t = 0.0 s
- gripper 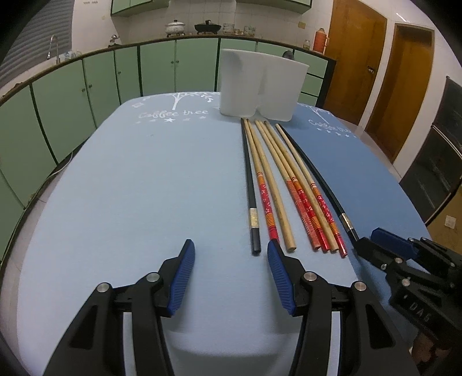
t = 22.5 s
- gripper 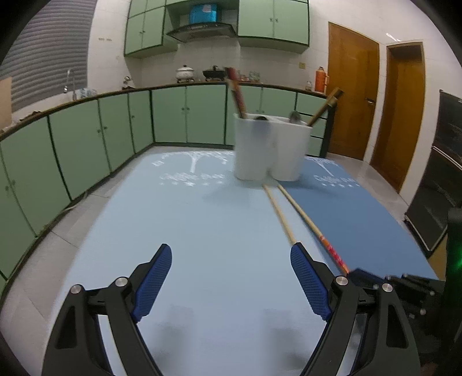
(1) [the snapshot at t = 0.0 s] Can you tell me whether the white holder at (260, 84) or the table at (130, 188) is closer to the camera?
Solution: The table
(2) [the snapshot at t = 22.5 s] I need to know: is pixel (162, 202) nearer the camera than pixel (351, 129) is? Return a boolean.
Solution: True
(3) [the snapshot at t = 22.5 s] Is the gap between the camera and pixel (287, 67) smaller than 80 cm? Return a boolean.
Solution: False
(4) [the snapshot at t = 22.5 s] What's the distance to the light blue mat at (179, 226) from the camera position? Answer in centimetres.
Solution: 23.7 cm
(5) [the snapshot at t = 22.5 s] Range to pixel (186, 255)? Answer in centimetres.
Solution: 19.7 cm
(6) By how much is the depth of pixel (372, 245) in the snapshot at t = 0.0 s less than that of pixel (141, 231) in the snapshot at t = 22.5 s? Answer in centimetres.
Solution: 10.9 cm
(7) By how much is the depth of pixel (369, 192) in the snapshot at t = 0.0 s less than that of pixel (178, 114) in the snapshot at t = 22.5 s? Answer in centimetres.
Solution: 165.3 cm
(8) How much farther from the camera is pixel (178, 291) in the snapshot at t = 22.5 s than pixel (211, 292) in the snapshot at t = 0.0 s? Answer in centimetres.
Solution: 5.0 cm
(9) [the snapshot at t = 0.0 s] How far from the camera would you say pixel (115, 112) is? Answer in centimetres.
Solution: 29.2 cm
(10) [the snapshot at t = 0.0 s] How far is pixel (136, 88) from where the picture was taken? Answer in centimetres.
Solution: 156.6 cm
